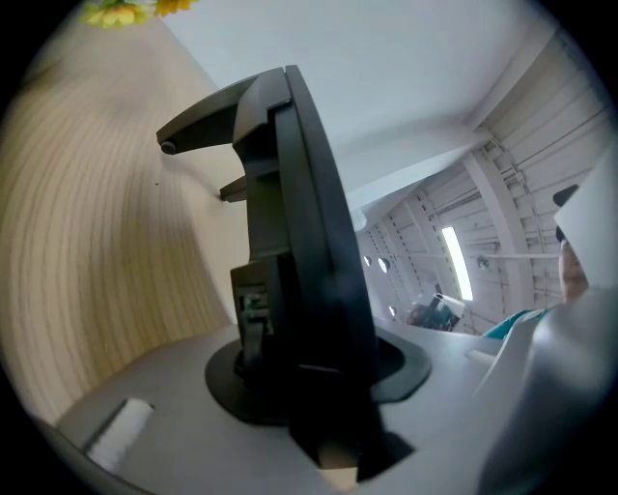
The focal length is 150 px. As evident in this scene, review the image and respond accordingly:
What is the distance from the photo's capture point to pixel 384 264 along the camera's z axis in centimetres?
401.2

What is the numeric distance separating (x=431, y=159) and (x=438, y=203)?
1686mm

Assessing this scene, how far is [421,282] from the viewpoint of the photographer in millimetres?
3176

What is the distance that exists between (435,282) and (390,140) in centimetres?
328.8

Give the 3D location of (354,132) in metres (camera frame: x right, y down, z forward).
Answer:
(0.218, -0.555, 0.597)

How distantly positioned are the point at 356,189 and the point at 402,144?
0.44m

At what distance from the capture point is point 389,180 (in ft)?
2.67

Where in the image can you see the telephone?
(290, 242)

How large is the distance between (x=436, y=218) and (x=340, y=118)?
8.313 feet

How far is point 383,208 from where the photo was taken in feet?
8.87

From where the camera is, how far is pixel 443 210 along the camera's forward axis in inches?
70.00

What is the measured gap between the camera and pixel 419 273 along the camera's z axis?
10.266 feet

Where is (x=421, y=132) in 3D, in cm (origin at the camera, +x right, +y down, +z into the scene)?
(74.4, -75.7, 68.9)

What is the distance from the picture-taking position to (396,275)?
4258 mm

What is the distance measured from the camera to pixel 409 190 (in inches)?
78.15

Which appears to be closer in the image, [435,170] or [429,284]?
[435,170]

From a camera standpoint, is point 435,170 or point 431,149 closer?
point 431,149

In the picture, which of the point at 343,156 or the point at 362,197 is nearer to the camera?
the point at 343,156
